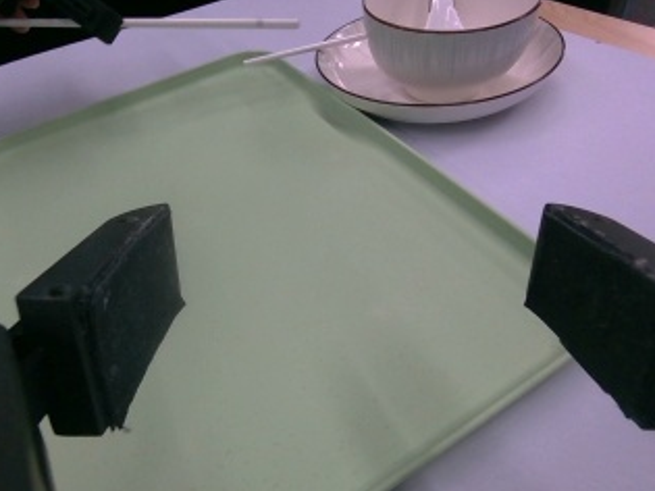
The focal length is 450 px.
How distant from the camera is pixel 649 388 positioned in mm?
71

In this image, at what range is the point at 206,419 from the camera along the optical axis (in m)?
0.187

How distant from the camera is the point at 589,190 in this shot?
0.837 feet

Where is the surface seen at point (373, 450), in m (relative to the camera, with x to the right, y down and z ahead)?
(0.017, 0.077, 0.169)

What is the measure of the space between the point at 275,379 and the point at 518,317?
0.363 feet

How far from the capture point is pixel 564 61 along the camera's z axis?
1.178 feet

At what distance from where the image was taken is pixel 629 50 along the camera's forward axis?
35.8cm

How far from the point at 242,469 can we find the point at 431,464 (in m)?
0.071

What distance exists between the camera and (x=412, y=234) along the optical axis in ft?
0.801

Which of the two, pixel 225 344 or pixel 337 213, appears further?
pixel 337 213

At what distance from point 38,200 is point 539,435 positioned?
13.21 inches

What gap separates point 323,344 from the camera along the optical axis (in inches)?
8.05

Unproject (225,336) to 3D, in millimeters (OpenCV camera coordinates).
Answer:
(-48, 43, 215)

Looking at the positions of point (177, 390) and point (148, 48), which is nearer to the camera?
point (177, 390)

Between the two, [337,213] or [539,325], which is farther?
[337,213]

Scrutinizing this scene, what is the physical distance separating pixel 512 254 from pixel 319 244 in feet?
0.328

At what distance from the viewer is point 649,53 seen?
0.385 m

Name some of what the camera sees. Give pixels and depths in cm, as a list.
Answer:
- bowl (452, 44): 27.7 cm
